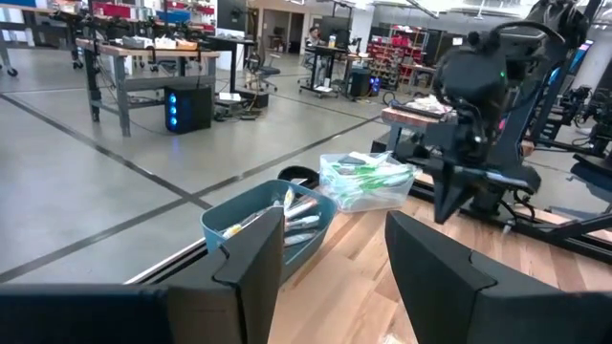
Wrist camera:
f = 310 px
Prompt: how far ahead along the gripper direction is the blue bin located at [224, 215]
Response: 0.335 metres

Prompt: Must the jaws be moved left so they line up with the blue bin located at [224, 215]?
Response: yes

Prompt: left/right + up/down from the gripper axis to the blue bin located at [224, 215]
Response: left: 0.142 metres / down: 0.169 metres

